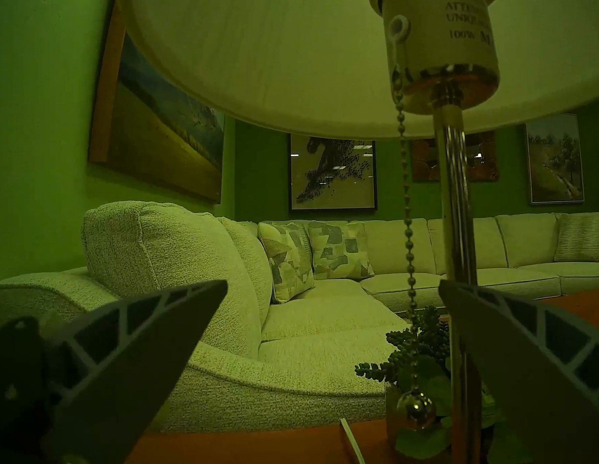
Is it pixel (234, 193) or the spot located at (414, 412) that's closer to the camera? The spot located at (414, 412).
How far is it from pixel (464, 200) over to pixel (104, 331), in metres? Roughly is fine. 0.13 meters.
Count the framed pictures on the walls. Four.
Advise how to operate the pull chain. Grip the end and tug gently downward.
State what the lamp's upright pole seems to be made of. It seems to be made of shiny, polished metal.
